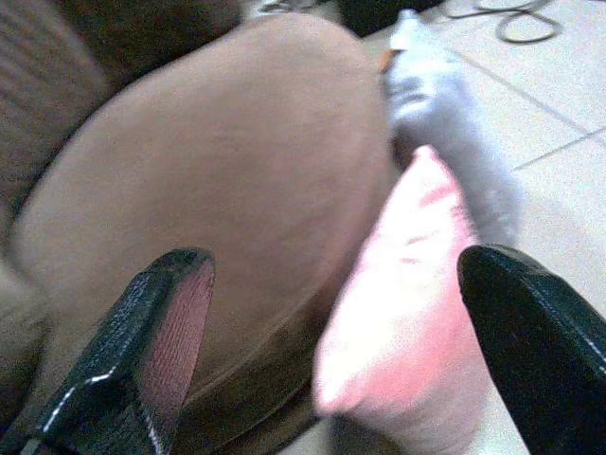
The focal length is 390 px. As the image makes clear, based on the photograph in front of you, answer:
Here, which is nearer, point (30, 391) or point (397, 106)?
point (30, 391)

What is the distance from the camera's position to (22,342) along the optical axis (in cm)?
36.1

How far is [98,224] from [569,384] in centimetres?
49.0

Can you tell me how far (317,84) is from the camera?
50.7 cm

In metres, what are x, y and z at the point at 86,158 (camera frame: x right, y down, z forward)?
(-0.325, -0.102, 0.578)

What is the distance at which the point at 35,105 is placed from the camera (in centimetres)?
61.1

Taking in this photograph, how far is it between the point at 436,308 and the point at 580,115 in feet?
2.635

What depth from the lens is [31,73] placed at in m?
0.611

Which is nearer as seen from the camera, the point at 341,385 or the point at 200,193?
the point at 341,385

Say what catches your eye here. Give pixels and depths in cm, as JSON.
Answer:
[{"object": "pink pillow", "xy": [418, 294], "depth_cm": 34.1}, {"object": "sofa seat", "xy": [218, 191], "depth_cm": 41.5}]

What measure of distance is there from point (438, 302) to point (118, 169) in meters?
0.428

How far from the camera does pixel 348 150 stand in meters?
0.438

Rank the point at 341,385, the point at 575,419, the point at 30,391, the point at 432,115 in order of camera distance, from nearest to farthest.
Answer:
the point at 575,419 < the point at 341,385 < the point at 30,391 < the point at 432,115

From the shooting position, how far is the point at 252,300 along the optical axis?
0.355 meters

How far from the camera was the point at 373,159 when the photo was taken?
44.3 cm

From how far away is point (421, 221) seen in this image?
378 millimetres

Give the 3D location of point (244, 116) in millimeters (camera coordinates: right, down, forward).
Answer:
(-74, -138, 482)

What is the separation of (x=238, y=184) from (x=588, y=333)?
0.375 meters
